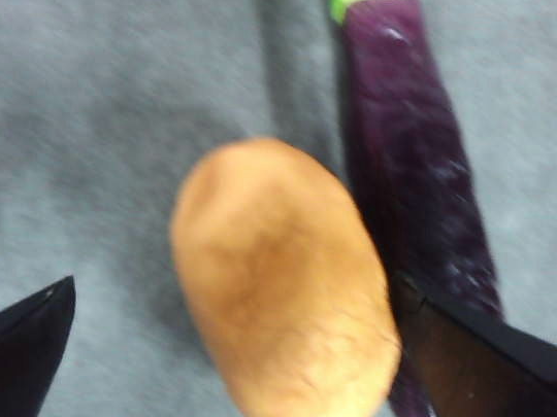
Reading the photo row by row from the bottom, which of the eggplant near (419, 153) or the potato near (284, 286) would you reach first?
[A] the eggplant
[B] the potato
[B]

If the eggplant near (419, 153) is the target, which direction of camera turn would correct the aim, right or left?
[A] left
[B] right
[B]

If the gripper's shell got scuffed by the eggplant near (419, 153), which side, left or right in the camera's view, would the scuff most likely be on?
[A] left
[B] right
[B]

